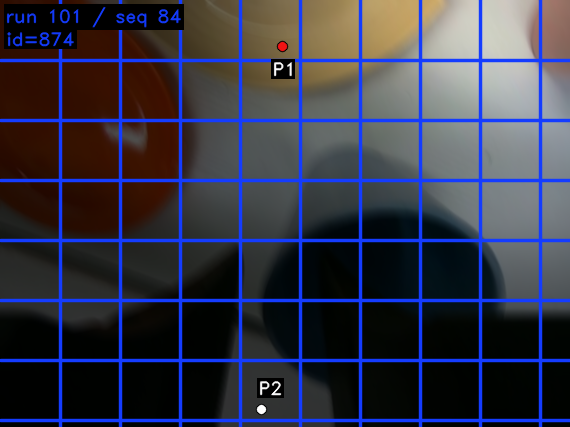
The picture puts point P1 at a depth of 7.9 inches.
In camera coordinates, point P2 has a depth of 12.9 inches.
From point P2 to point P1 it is 12.3 inches.
